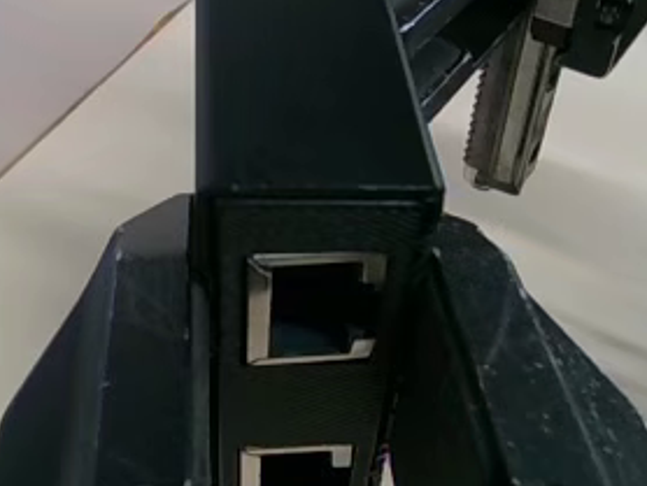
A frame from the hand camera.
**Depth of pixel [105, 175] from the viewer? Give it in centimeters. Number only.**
37.5

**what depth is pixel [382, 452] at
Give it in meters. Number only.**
0.094

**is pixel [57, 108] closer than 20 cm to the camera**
no

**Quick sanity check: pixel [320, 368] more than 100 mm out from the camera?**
no

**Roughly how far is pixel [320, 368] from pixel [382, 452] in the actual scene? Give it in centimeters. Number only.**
1.5

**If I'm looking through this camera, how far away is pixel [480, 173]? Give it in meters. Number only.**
0.209

